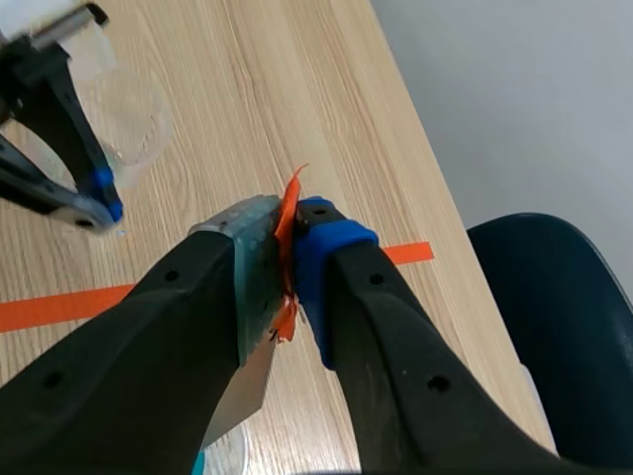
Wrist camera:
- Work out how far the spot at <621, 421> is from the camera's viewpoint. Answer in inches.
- About 21.1 inches.
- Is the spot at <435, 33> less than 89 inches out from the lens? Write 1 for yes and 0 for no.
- 1
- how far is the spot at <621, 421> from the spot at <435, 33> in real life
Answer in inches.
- About 28.3 inches.
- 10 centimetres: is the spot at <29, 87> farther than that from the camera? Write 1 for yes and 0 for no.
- 1
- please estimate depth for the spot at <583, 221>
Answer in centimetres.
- About 125.8 centimetres.
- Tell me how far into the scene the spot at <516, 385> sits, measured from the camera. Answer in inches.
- About 21.7 inches.
